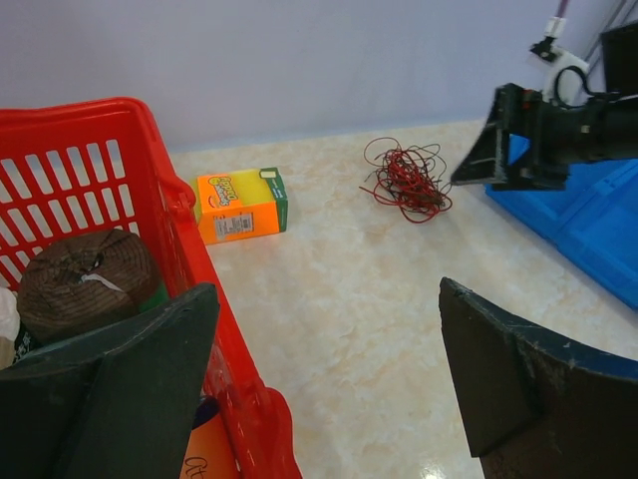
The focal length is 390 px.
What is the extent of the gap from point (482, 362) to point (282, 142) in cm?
66.0

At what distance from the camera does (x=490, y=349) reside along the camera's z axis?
0.100 metres

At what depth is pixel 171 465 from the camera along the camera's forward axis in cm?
10.6

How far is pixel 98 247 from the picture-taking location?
14.53 inches

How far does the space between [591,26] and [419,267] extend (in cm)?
65.4

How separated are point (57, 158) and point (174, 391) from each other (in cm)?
35.2

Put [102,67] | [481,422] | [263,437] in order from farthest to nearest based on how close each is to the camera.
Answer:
1. [102,67]
2. [263,437]
3. [481,422]

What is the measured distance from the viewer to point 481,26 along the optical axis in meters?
0.697

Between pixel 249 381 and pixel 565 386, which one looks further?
pixel 249 381

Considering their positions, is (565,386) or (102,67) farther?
(102,67)

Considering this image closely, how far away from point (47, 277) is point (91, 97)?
356 millimetres

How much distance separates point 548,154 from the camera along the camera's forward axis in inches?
15.82

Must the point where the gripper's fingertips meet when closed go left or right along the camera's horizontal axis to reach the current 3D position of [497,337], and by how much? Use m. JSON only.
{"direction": "right", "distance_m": 0.042}

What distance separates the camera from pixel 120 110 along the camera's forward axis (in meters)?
0.336

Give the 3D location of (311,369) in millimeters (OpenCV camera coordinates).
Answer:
(-15, 150, 451)

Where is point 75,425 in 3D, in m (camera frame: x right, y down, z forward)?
(-0.043, 0.032, 0.066)

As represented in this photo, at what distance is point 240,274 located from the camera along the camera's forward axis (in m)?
0.524

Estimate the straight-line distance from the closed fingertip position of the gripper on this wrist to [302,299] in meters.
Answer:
0.367

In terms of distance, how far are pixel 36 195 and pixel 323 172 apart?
42.5 cm

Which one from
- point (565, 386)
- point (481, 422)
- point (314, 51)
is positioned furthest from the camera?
point (314, 51)

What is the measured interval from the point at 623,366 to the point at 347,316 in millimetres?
438

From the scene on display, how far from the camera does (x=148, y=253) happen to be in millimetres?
379

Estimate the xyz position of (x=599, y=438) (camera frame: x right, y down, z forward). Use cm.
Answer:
(4.3, 3.1, 6.1)

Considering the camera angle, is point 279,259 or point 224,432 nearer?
point 224,432

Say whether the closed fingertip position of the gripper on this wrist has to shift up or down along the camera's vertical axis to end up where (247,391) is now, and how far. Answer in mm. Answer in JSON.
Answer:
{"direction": "down", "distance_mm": 57}

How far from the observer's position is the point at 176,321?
10.9 cm

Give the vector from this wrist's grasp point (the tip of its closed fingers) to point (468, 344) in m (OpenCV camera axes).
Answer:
(0.042, 0.012, -0.033)
